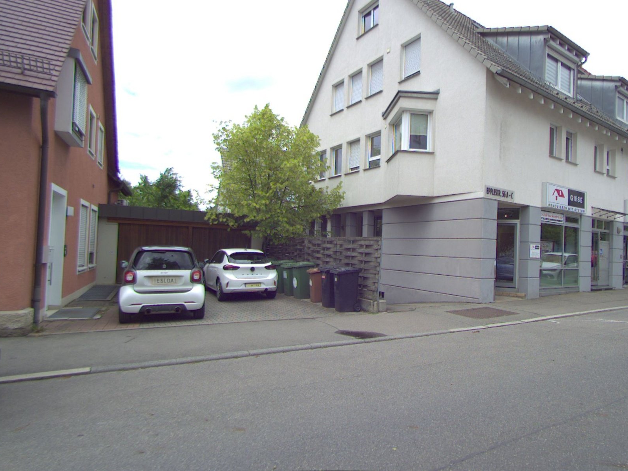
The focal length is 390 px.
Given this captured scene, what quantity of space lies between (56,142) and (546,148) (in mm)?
14048

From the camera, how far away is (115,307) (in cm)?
950

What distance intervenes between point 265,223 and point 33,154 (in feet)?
26.3

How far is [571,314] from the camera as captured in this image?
30.0 feet

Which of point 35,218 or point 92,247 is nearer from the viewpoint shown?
point 35,218

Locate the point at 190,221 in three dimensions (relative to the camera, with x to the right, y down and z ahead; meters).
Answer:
(-4.77, -0.54, 15.32)

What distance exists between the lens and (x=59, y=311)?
28.1ft

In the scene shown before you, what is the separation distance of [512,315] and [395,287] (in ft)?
17.3

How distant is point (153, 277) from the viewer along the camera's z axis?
26.3ft

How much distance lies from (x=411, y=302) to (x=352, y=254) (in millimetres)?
2106

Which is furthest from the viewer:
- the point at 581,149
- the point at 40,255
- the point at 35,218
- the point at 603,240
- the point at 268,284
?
the point at 603,240

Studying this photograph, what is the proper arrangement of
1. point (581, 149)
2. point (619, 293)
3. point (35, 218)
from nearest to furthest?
point (35, 218) < point (619, 293) < point (581, 149)

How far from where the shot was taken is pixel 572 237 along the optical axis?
14031 mm

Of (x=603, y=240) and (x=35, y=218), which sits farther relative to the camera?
(x=603, y=240)

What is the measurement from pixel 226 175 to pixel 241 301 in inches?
227

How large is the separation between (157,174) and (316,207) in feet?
32.0

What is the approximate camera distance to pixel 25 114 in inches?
269

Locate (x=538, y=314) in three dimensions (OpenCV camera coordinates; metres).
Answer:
(5.41, 1.82, 8.97)

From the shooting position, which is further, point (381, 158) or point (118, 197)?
point (118, 197)

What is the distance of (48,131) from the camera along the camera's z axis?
8.10m

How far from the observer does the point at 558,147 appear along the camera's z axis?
1311 centimetres

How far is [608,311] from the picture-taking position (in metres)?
9.46

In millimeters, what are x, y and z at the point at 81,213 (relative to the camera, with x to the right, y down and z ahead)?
(-6914, -639, 12000)
